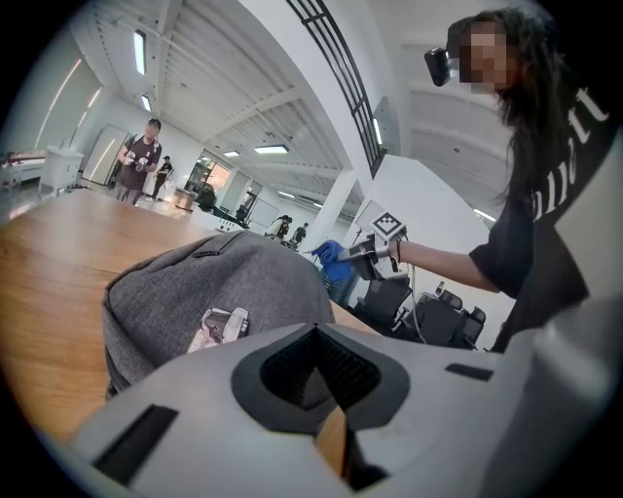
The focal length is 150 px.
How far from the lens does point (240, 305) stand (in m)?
0.149

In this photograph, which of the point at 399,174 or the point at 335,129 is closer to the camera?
the point at 335,129

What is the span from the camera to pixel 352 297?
2.592 metres

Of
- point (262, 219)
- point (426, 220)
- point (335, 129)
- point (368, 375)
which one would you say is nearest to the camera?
point (368, 375)

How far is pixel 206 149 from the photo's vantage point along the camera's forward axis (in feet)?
12.674

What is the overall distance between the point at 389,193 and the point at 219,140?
4.898m

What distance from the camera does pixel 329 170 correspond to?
3.127 m

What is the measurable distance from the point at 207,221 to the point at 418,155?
644.2cm

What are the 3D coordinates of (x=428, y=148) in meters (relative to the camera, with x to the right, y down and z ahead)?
(3.398, -3.035, 3.165)

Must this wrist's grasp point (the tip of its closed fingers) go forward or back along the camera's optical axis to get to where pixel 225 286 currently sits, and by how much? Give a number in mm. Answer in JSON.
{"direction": "forward", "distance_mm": 46}

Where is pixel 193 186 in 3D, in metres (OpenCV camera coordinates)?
(-4.222, -2.250, 4.047)

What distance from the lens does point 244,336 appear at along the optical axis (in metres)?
0.123

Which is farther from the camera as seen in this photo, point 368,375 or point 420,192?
point 420,192

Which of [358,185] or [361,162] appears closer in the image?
[361,162]

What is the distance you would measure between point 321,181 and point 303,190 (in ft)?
3.674

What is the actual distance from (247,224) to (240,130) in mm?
2909

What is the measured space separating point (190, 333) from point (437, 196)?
351.3 centimetres

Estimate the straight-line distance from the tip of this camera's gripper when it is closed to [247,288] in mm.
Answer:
108

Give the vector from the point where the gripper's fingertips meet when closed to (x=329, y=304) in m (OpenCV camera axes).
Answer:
(0.022, 0.054, 0.167)

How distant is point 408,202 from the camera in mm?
2558

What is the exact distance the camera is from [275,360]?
6.0cm

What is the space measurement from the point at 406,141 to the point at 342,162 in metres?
2.754

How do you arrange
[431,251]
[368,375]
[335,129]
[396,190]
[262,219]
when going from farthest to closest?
[262,219]
[396,190]
[335,129]
[431,251]
[368,375]

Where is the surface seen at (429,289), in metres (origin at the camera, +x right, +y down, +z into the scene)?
(1.969, 0.666, 2.084)

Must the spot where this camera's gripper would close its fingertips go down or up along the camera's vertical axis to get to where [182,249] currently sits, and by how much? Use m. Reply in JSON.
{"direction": "up", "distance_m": 0.055}

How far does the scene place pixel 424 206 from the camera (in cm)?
238.3

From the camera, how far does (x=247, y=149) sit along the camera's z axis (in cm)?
346.6
